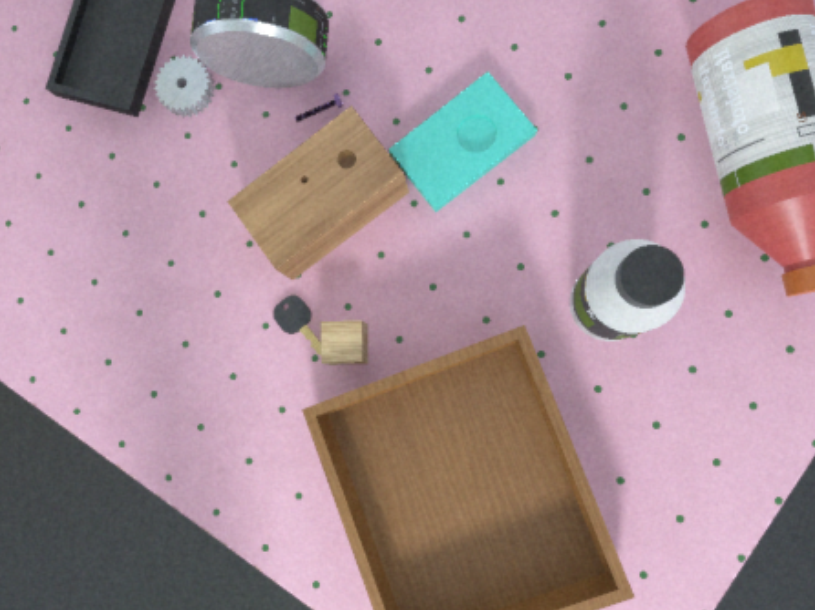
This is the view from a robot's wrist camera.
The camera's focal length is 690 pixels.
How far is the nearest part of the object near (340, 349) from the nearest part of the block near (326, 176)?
1.6 in.
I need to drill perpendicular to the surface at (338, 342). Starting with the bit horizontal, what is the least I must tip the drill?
90 deg.
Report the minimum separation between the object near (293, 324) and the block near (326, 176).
0.4 in.
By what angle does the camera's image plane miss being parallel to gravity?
81 deg.
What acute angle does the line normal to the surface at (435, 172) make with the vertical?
0 deg.
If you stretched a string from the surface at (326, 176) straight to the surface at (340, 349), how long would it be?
4.3 in.
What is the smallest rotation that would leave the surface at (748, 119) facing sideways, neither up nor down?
46 deg.
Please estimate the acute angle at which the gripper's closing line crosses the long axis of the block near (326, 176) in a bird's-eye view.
36 deg.
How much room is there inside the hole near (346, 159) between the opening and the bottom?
0.4 in.
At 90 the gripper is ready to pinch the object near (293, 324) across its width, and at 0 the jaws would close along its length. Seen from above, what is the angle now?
51 deg.
